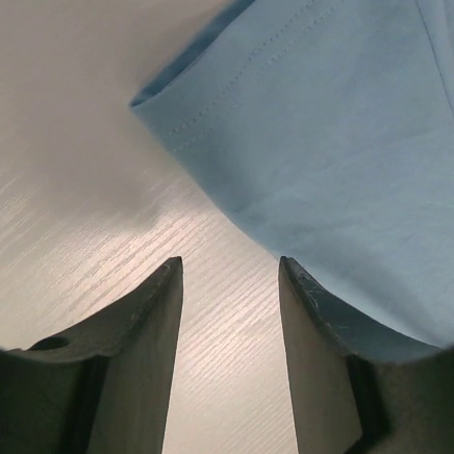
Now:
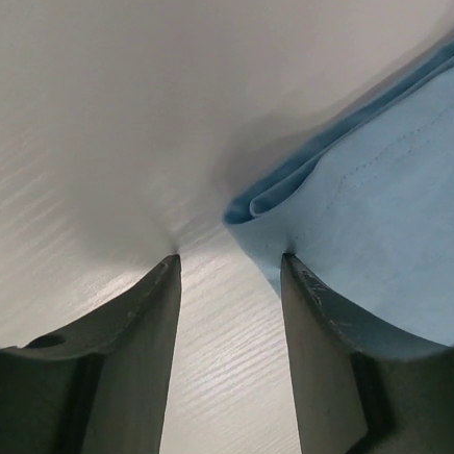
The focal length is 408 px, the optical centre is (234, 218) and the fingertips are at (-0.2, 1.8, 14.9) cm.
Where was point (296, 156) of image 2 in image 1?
[201, 38]
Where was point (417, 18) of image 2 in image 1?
out of view
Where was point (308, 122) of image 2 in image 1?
[208, 0]
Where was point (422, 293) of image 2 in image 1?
[355, 178]
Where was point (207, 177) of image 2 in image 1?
[114, 70]
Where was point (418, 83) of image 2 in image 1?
out of view
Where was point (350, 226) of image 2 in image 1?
[269, 111]
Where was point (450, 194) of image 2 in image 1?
[366, 67]
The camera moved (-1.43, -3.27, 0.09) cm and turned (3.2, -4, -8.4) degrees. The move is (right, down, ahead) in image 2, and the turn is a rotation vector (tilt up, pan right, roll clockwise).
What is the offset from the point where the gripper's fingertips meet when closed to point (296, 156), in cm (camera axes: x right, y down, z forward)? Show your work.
Same point in image 1: (201, 38)
Lens distortion: small
With the camera's turn undone = (201, 38) rotated by (-3.2, 4, 8.4) degrees = (254, 64)
Parallax in y = 64 - 156 = -92 px
Pixels from centre = 64 - 218 = -154 px
Depth = (focal length * move down - pixels from centre * move ahead) / parallax = (408 * (-3.27) - (-154) * 0.09) / (-92) = (-1334.16 - (-13.86)) / (-92) = -1320.3 / (-92) = 14.4 cm
Right of the camera = (x - centre x) * depth / focal length = (296 - 234) * 14.4 / 408 = 2.2 cm
Down from the camera = (y - centre y) * depth / focal length = (156 - 218) * 14.4 / 408 = -2.2 cm
Offset = (right, down, depth) - fingertips = (2.2, -2.2, 14.4) - (-0.2, 1.8, 14.9) = (2.4, -4.0, -0.5) cm
Between the fingers? no
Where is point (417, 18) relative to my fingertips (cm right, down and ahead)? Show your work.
Same point in image 1: out of view, so can't triangulate
Depth by eye: about 13.2 cm
Right of the camera: about 6.0 cm
Down from the camera: about -6.6 cm
Offset = (right, down, depth) - fingertips = (6.0, -6.6, 13.2) - (-0.2, 1.8, 14.9) = (6.2, -8.4, -1.7) cm
Between the fingers? no
